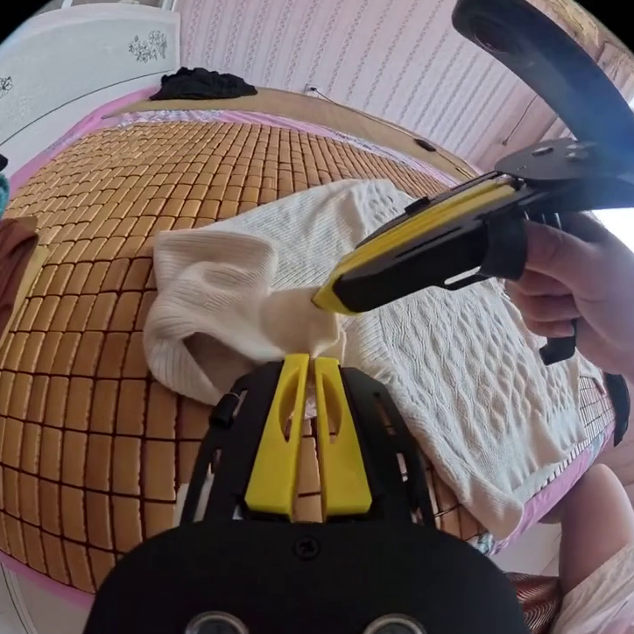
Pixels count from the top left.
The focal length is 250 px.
Determine whether the surface at (158,353) is located at a distance greater than 7 inches from the camera.
A. Yes
B. No
Answer: B.
Would you say the surface at (533,379) is behind the surface at (452,498), depth-wise, from the camera's view?
A. No
B. Yes
Answer: B.
depth from camera for the surface at (405,506)
A. 2.0 inches
B. 0.9 inches
Answer: A.
Find the depth of the surface at (288,272).
A. 3.8 inches
B. 5.9 inches
C. 9.2 inches
Answer: C.
Determine whether the surface at (125,376) is positioned at a distance of less than 3 inches from the camera.
A. No
B. Yes
Answer: A.
Find the depth of the surface at (482,360).
A. 2.7 inches
B. 18.7 inches
C. 5.2 inches
D. 9.8 inches
Answer: D.
